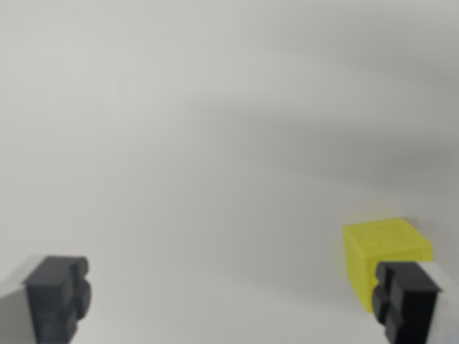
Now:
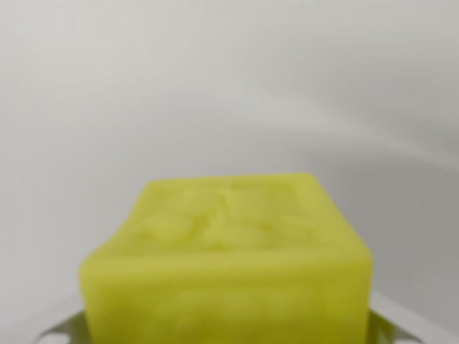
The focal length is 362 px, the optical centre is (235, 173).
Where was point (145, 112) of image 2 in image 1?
[314, 219]
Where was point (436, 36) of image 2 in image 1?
out of view
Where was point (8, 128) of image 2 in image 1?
[222, 241]
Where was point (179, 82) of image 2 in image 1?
[337, 197]
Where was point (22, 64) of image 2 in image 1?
[233, 200]
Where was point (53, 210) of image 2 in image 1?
[251, 290]
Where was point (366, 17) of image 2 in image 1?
out of view
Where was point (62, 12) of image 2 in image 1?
[260, 166]
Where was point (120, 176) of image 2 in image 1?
[297, 262]
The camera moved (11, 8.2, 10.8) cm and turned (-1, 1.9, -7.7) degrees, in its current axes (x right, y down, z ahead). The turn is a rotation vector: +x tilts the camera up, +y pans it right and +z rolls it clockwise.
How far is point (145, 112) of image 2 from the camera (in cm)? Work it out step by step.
Match in image 1: (314, 219)
Lens distortion: small
With the camera's turn undone = (314, 219) rotated by (1, -1.9, 7.7) degrees = (295, 222)
Parallax in x = 295 − 145 = 150 px
Pixels from centre = 295 − 235 = 60 px
Depth = (focal length × move right − pixels from centre × move ahead) ÷ parallax = (362 × 11 − 60 × 10.8) ÷ 150 = (3982 − 648) ÷ 150 = 3334 ÷ 150 = 22.2 cm
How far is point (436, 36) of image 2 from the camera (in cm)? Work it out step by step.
Match in image 1: out of view, so can't triangulate
Estimated depth ≈ 20.8 cm
